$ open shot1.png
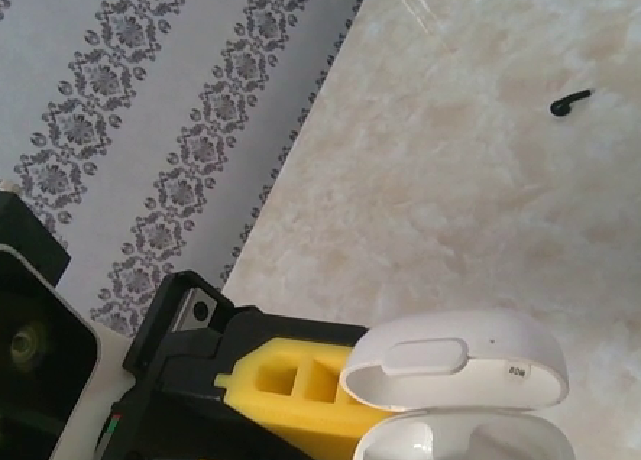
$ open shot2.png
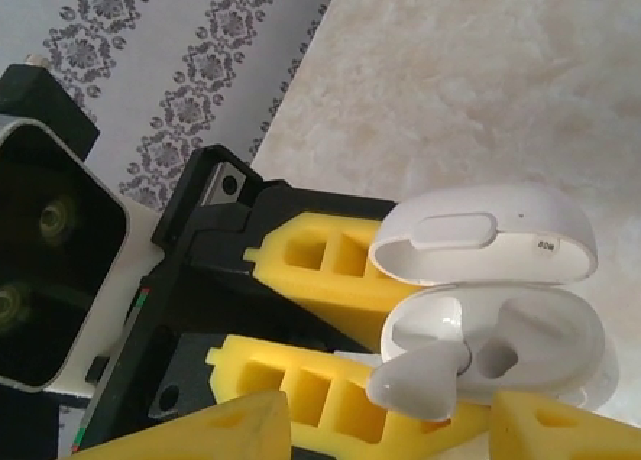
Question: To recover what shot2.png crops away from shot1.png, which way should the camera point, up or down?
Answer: up

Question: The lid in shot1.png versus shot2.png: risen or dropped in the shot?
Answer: dropped

